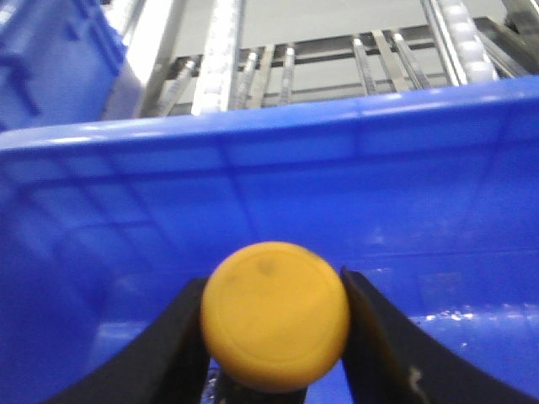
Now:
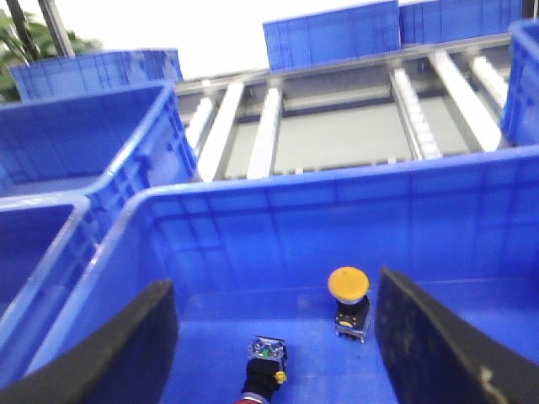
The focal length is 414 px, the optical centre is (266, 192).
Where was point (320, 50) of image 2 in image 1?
out of view
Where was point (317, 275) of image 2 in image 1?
hidden
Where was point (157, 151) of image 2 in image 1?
[42, 46]
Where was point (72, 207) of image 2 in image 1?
out of view
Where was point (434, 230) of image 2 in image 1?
[518, 196]
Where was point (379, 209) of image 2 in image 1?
[432, 167]
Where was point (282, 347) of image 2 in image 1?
hidden
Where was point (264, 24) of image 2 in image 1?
out of view
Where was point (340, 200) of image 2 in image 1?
[362, 155]
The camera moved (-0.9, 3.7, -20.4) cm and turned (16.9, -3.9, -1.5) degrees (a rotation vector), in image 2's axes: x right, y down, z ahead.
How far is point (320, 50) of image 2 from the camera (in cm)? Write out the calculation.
Match in image 1: out of view, so can't triangulate
Estimated depth ≈ 136.2 cm
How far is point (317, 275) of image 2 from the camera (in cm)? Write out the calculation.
Match in image 1: hidden, so can't triangulate
Estimated depth ≈ 48.3 cm
